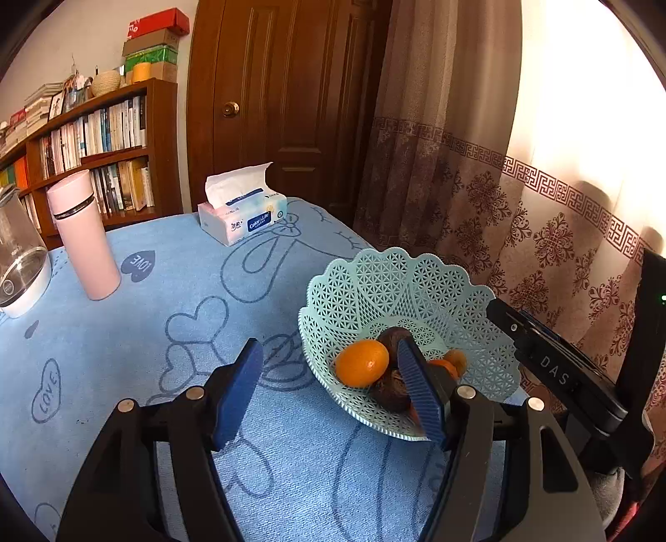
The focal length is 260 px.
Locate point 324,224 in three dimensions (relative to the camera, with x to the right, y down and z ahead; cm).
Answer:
(-1.0, -8.8, 44.1)

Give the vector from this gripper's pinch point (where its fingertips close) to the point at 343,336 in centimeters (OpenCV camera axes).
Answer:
(1.3, 2.6, 11.7)

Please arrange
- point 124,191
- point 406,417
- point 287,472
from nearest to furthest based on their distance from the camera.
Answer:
1. point 287,472
2. point 406,417
3. point 124,191

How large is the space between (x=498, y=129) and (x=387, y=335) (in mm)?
736

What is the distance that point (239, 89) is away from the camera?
2.609 feet

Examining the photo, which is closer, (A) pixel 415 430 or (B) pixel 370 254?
(A) pixel 415 430

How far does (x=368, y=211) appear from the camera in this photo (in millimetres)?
957

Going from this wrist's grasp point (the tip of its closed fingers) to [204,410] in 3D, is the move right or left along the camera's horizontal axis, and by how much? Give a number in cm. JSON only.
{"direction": "left", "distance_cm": 4.0}

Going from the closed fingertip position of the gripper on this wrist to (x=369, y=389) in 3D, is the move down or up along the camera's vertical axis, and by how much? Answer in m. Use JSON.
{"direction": "down", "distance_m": 0.060}

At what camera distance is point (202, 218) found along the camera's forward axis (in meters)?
0.38

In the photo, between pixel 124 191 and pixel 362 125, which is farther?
pixel 362 125

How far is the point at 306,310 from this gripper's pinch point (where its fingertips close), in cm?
8.5

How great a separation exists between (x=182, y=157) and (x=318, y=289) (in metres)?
1.06

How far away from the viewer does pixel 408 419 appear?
0.17 metres

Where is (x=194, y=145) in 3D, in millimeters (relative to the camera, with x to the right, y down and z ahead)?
(-587, -557, 888)

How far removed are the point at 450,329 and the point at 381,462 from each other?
0.17 metres

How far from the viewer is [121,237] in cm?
34.2

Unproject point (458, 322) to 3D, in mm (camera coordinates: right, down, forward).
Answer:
(146, 54, 264)

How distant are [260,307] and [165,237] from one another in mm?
236

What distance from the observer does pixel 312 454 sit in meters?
0.16

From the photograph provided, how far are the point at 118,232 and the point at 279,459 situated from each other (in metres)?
0.47

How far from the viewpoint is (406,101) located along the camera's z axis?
644 mm

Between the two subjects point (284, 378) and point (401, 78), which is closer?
point (284, 378)

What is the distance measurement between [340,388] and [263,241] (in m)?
0.26

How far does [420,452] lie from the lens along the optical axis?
0.530 feet

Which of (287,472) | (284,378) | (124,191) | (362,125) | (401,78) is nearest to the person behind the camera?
(287,472)

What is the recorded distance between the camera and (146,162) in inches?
28.80
